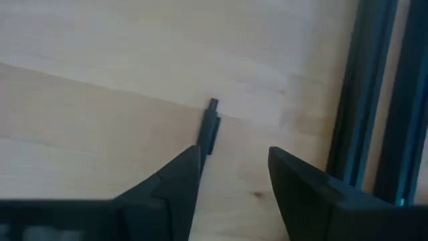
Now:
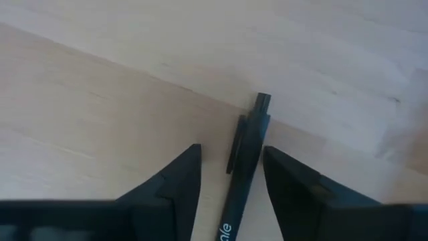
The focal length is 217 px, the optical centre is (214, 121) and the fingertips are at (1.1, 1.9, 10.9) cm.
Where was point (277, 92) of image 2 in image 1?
[219, 94]
